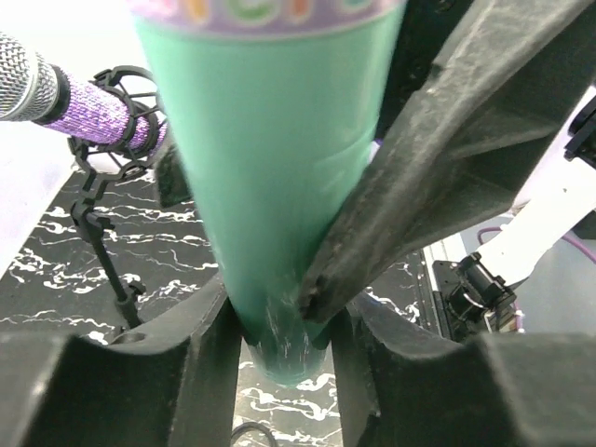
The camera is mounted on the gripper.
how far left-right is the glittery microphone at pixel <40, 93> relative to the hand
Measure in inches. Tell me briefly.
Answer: Something like 5.7in left.
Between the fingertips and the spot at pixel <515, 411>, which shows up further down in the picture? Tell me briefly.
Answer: The spot at pixel <515, 411> is further down in the picture.
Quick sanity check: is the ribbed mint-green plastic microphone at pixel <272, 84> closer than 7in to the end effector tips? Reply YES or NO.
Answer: YES
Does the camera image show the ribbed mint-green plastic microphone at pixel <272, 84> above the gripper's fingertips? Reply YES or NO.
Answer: YES.
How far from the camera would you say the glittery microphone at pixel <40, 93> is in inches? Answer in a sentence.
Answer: The depth is 8.3in.
